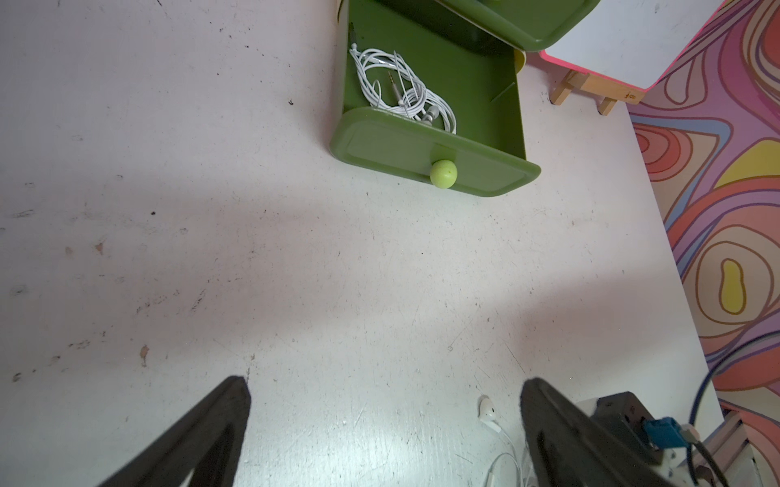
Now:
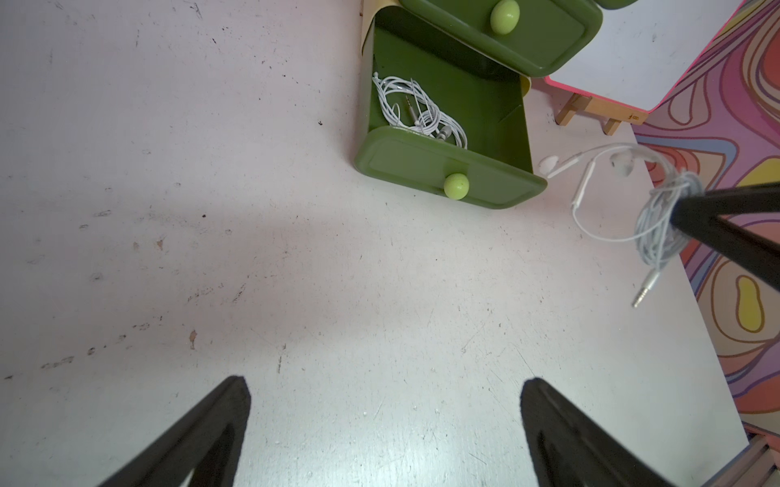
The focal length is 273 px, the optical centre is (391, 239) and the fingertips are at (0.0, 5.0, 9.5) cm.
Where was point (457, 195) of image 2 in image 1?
[445, 183]
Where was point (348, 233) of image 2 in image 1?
[324, 227]
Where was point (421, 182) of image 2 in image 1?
[405, 170]
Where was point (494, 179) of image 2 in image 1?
[484, 166]
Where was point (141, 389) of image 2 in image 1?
[82, 416]
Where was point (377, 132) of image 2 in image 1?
[353, 113]
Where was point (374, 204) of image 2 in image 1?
[353, 194]
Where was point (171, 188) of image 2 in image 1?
[111, 182]
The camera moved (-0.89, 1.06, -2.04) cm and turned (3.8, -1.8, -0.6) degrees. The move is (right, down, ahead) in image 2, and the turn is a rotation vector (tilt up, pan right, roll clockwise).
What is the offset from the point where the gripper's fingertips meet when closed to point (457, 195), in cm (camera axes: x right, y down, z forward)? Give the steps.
Same point in image 1: (445, 183)
Lens distortion: small
Without the rotation = (445, 183) rotated by (-3.8, 1.8, 0.6) degrees = (454, 202)
Disparity in y = 202 - 195 = 7 px, too small to triangulate
Depth ≈ 26.0 cm
Right of the camera ≈ 6.3 cm
Down from the camera ≈ -3.9 cm
Offset = (right, down, depth) - fingertips = (6.3, -3.9, 26.0) - (0.0, 5.0, 9.5) = (6.3, -8.9, 16.5) cm
Between the fingers? no
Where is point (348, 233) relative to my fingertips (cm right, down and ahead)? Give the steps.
Same point in image 1: (324, 227)
Lens distortion: small
Without the rotation = (324, 227) rotated by (-3.8, 1.8, 0.6) degrees = (333, 244)
Disparity in x = 333 - 348 = -15 px
Pixels from centre = 333 - 391 = -58 px
Depth = (focal length · move right - pixels from centre · move ahead) / disparity = (273 · (-0.89) - (-58) · (-2.04)) / (-15) = (-242.97 - 118.32) / (-15) = -361.29 / (-15) = 24.1 cm
Right of the camera = (x - centre x) · depth / focal length = (348 - 391) · 24.1 / 273 = -3.8 cm
Down from the camera = (y - centre y) · depth / focal length = (233 - 239) · 24.1 / 273 = -0.5 cm
Offset = (right, down, depth) - fingertips = (-3.8, -0.5, 24.1) - (0.0, 5.0, 9.5) = (-3.8, -5.5, 14.6) cm
Between the fingers? no
